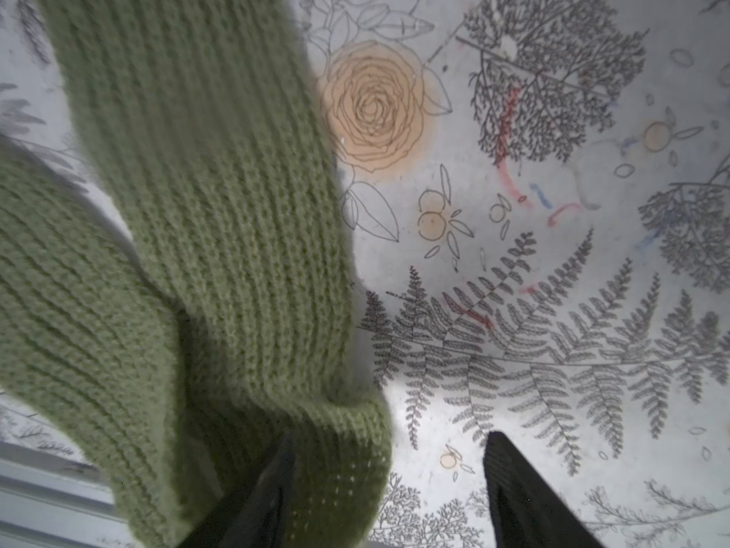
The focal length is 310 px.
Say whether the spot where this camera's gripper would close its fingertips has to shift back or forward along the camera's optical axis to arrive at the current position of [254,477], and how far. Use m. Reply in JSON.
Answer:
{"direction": "back", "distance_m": 0.019}

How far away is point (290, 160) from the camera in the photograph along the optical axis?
114 millimetres

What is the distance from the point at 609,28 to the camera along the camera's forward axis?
9.3cm

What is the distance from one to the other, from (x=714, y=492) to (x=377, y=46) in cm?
22.5

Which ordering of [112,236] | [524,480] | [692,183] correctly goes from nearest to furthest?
1. [524,480]
2. [692,183]
3. [112,236]

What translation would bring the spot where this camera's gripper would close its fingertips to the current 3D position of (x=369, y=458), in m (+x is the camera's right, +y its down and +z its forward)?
(-0.006, 0.026, 0.042)

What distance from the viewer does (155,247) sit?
0.399 ft

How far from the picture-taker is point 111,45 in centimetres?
11.1

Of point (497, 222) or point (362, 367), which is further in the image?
point (362, 367)

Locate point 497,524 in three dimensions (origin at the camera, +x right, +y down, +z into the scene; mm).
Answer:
(37, 65, 83)

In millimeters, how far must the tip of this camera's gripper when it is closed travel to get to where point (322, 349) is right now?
46

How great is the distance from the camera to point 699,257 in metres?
0.104

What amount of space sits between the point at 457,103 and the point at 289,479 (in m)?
0.125

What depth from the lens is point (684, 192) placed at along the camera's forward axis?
10.0 cm

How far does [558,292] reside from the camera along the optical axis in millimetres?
114

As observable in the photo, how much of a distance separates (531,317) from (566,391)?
0.117 feet

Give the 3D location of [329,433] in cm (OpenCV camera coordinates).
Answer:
(-1.4, 6.4, 13.3)

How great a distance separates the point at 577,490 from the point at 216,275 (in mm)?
180

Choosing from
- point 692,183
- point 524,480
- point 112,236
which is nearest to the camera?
point 524,480

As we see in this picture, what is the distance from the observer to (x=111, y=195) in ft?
0.400

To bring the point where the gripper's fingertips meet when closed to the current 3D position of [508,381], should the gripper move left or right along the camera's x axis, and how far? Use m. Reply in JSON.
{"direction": "right", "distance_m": 0.053}

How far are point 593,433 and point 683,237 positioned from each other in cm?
8.3

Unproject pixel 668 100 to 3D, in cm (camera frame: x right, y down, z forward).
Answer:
(10.3, -5.5, 9.5)

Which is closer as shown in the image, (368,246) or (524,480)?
(524,480)

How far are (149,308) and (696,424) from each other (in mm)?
229

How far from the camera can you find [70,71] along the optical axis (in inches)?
4.54
